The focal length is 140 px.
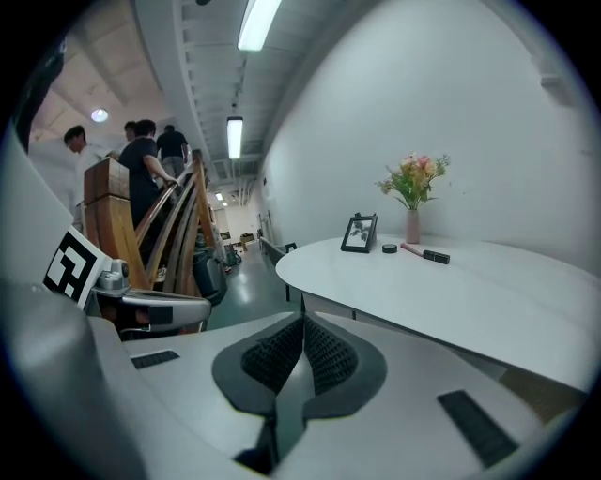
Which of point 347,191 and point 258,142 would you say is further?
point 258,142

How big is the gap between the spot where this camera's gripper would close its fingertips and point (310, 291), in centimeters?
22.1

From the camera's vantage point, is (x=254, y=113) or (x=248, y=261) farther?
(x=248, y=261)

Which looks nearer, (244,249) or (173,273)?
(173,273)

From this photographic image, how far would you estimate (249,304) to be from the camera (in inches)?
65.44

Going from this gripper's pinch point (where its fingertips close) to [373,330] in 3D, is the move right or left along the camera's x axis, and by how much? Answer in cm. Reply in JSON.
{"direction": "right", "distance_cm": 5.1}

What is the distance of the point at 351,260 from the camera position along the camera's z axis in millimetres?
448

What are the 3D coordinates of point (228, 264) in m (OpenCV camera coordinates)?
(-1.931, 0.624, 3.413)

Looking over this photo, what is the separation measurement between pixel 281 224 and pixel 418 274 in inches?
99.89

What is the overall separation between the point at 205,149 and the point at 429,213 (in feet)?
11.113

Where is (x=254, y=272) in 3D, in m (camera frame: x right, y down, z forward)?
(-0.994, 0.649, 2.804)

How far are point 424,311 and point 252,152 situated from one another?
12.177ft

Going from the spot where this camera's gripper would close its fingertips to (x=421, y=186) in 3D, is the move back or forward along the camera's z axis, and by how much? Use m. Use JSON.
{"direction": "forward", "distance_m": 0.257}

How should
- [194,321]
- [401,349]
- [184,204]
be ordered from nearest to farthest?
[401,349], [194,321], [184,204]

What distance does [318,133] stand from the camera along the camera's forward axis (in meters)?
1.075

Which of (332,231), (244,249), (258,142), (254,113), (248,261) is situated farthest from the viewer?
(244,249)

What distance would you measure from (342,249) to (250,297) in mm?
1722

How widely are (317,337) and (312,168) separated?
145.3 cm

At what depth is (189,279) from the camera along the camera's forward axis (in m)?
1.246

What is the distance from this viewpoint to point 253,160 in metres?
3.230

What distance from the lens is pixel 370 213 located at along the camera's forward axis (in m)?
0.828

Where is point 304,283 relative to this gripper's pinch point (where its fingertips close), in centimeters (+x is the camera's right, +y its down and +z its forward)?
(1.0, 5.6, 24.8)

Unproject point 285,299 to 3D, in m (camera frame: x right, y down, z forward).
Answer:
(-0.227, 0.725, 1.673)

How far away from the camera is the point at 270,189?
2.844 meters

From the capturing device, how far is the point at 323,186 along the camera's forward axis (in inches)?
47.81

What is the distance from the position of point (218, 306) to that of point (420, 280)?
2.173 m

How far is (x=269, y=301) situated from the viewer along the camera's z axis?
66.02 inches
